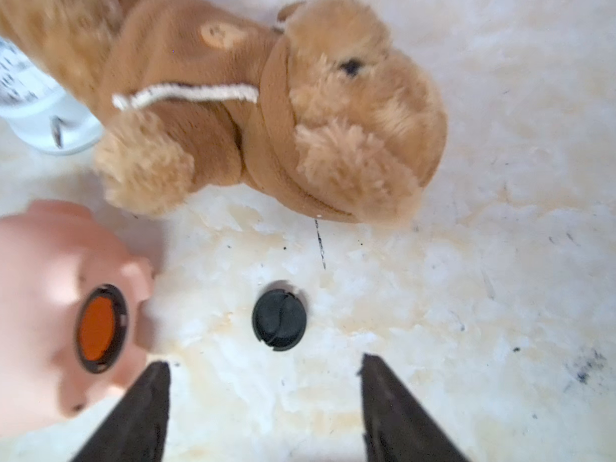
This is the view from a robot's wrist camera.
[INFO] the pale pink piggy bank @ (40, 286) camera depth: 16.4 cm.
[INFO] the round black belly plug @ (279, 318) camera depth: 22.4 cm.
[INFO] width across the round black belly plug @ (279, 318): 3.6 cm.
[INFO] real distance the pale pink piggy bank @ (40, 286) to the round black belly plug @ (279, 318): 13.9 cm.
